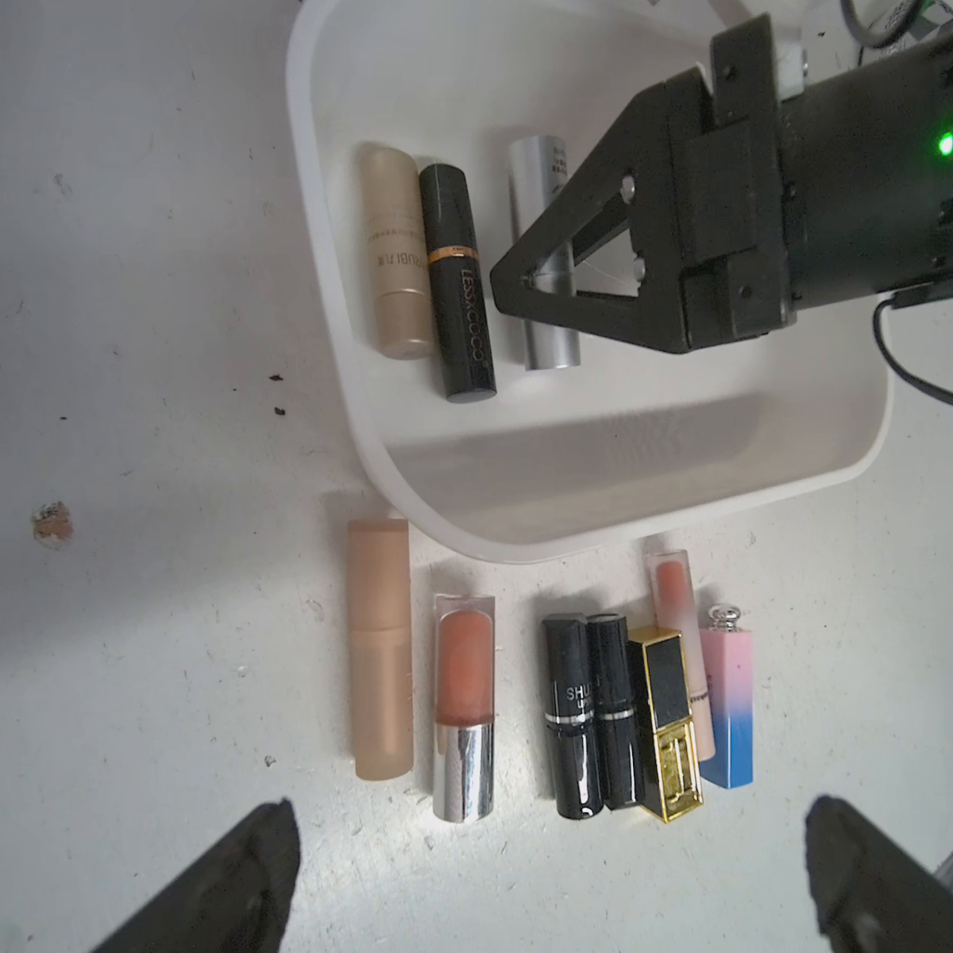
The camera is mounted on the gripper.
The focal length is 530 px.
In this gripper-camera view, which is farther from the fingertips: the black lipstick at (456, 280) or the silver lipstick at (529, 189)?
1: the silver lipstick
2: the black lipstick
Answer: 1
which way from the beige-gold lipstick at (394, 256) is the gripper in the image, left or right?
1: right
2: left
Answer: 1
